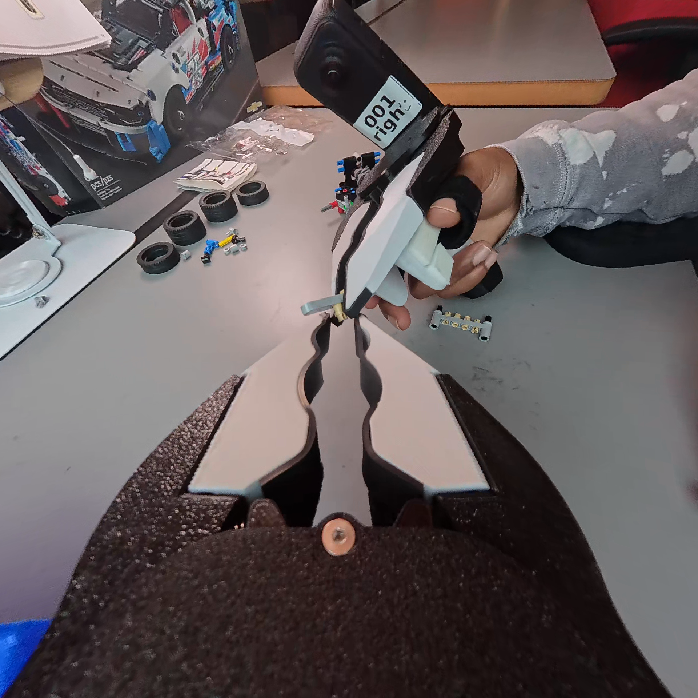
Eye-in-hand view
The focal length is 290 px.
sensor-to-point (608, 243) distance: 0.261 m
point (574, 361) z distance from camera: 0.219 m
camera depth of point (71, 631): 0.044 m
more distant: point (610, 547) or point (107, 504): point (107, 504)
